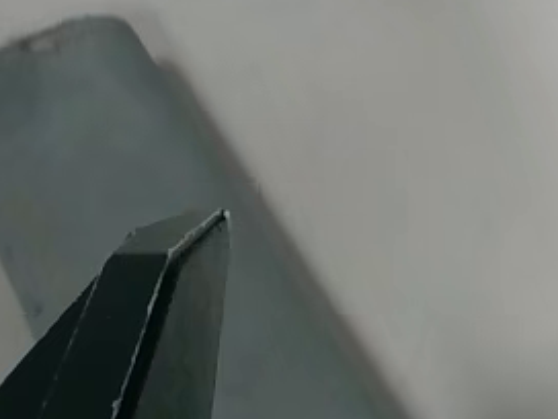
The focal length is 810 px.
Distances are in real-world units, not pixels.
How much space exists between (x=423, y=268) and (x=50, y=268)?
9.1cm

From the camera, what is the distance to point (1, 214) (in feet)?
0.64

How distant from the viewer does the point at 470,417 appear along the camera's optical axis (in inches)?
7.40

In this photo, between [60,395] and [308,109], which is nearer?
[60,395]

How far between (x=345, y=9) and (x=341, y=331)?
0.10 meters

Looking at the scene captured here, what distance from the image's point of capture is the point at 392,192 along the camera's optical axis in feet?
0.71

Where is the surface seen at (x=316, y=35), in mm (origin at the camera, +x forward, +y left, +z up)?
(238, -11, 52)

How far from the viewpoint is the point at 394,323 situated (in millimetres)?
196

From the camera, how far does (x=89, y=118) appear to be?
8.17 inches

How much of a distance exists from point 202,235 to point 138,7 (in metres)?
0.16

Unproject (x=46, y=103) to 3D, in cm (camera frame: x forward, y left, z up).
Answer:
(20.9, 6.0, 2.7)

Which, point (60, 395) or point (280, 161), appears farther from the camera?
point (280, 161)

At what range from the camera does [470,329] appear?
0.652ft

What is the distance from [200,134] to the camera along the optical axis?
0.21 m

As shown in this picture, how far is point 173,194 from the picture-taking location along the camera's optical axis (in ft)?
0.66

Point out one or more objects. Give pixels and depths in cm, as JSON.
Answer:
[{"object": "case", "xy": [161, 150], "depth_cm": 20.6}]

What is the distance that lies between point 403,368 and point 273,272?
38 millimetres
